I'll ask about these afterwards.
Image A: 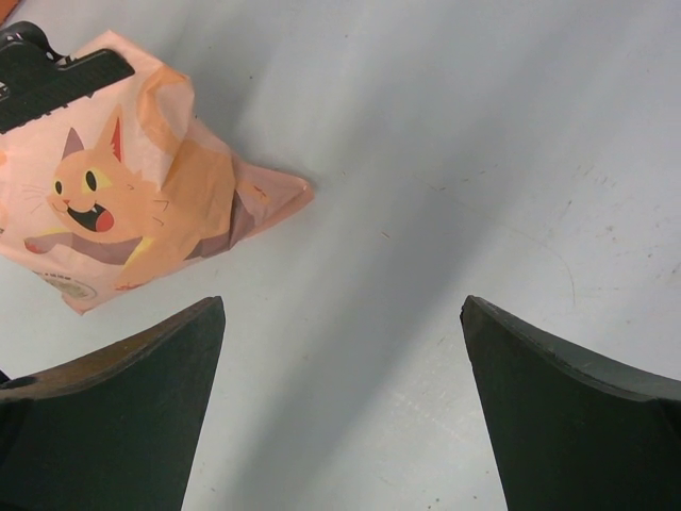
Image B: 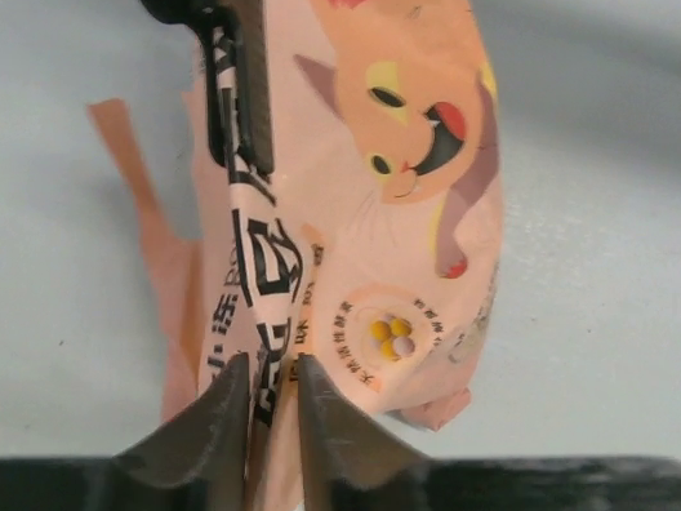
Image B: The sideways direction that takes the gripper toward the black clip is left.
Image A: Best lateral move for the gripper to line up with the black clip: left.
